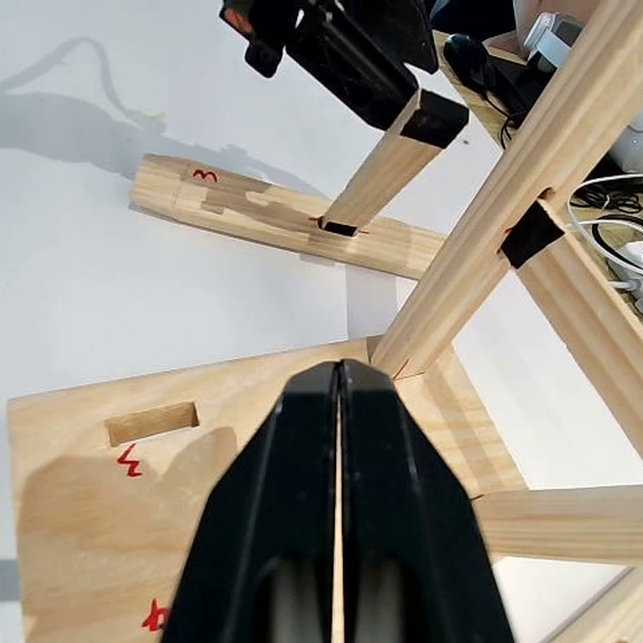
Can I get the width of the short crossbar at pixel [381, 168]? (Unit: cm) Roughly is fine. 3
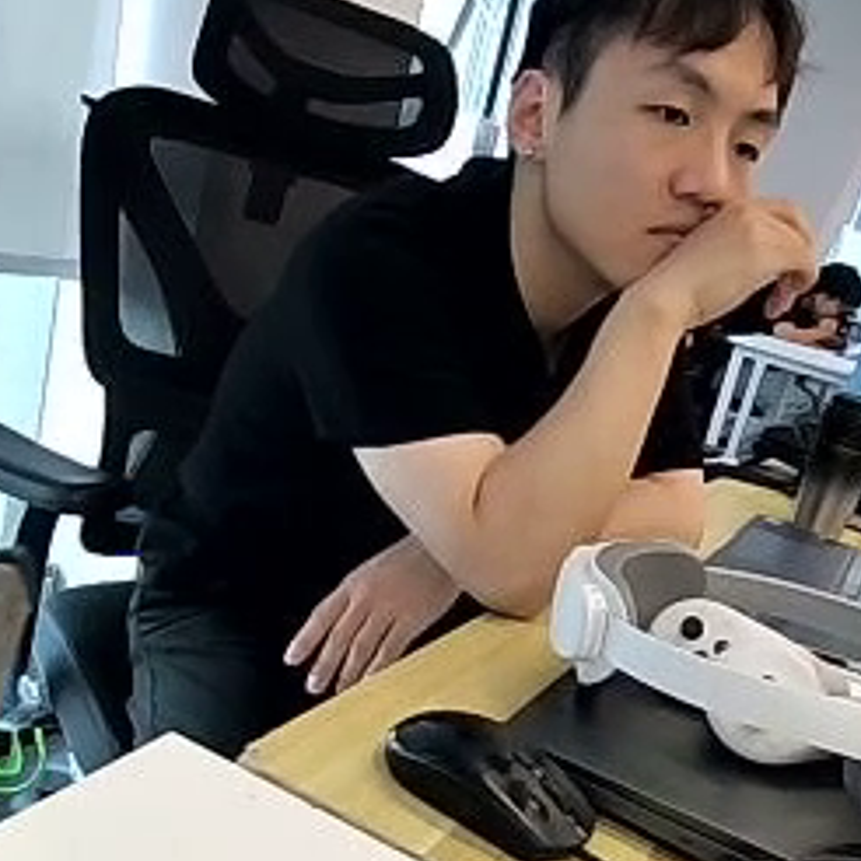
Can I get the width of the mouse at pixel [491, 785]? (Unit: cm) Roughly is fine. 4
